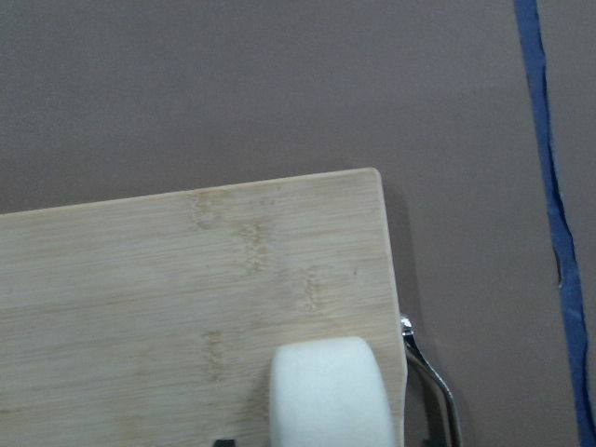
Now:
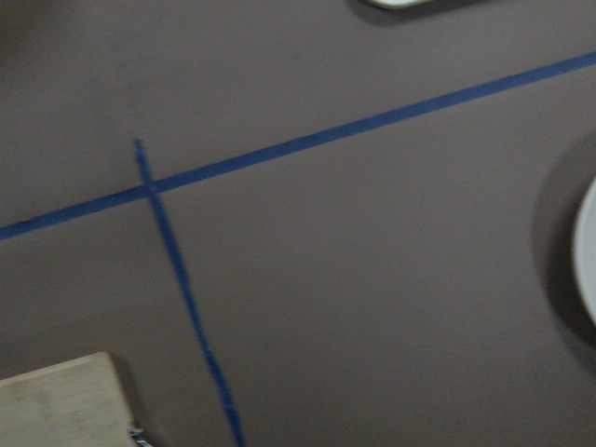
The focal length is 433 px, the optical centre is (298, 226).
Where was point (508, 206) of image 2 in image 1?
out of view
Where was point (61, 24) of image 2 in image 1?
out of view
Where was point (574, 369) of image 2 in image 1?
out of view
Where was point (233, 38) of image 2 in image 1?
out of view
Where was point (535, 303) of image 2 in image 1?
out of view
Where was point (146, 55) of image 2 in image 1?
out of view
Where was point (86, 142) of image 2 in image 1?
out of view
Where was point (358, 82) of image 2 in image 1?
out of view
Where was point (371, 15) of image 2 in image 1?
out of view
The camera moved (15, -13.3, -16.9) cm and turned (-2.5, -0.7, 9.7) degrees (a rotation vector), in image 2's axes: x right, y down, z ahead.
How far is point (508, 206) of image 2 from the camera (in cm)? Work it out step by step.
Match in image 1: out of view, so can't triangulate
Depth by eye ≈ 35.1 cm
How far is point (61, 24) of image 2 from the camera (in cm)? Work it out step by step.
Match in image 1: out of view, so can't triangulate
Depth by eye ≈ 34.0 cm
